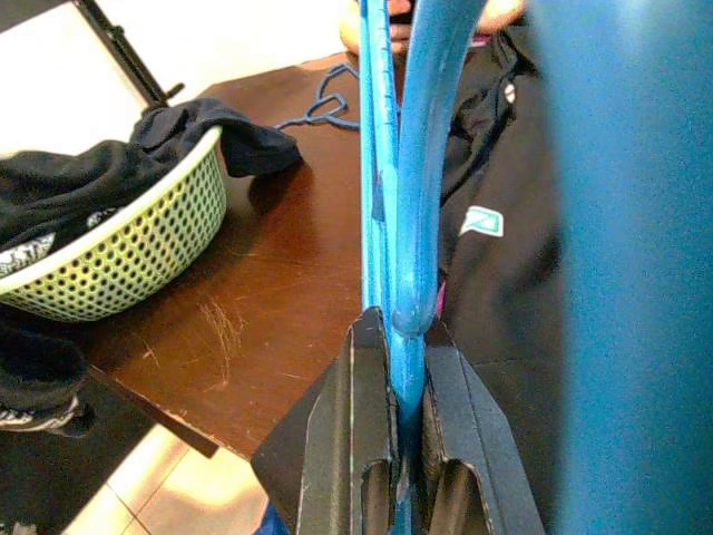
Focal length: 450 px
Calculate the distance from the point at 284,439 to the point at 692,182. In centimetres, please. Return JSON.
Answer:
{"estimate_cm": 21.3}
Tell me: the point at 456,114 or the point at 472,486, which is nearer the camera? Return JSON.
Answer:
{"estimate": "point at 472,486"}
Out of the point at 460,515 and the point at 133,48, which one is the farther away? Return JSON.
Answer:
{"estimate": "point at 133,48"}
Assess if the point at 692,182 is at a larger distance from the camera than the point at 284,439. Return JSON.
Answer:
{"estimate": false}
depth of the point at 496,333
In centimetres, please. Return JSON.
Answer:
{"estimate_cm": 21.4}
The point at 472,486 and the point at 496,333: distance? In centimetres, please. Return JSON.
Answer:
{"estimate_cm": 15.8}
